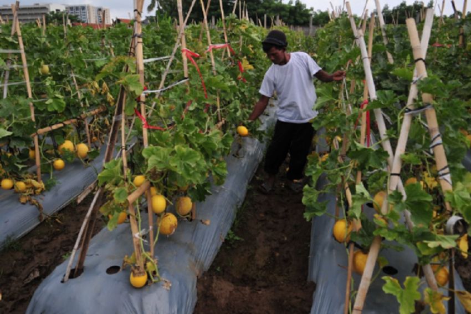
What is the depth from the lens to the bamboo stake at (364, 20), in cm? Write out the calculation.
Opposite edges: (367, 9), (362, 32)
Physical span across the line of sight ≈ 16.2 cm
Span in pixels = √((367 − 362)² + (32 − 9)²) = 24 px
Focal length ≈ 370 px
Distance from the camera = focal length × physical span / span in pixels = 370 × 16.2 / 24 = 249.8 cm
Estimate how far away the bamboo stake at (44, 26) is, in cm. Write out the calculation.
Opposite edges: (44, 15), (44, 35)
Physical span across the line of sight ≈ 27.9 cm
Span in pixels = 35 − 15 = 20 px
Distance from the camera = focal length × physical span / span in pixels = 370 × 27.9 / 20 = 516.1 cm
